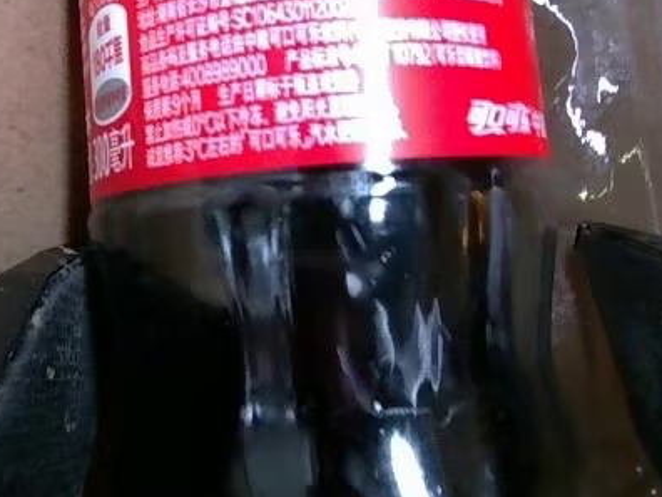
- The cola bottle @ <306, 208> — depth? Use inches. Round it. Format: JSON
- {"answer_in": 3}
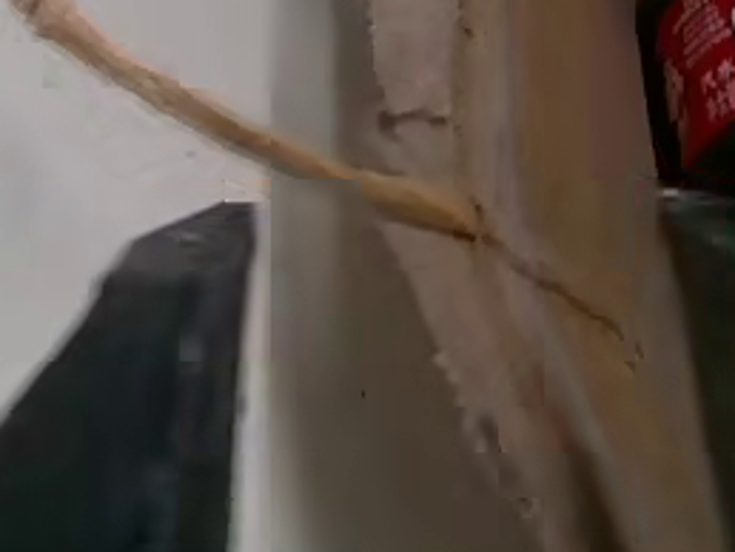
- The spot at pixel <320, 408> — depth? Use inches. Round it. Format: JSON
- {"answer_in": 7}
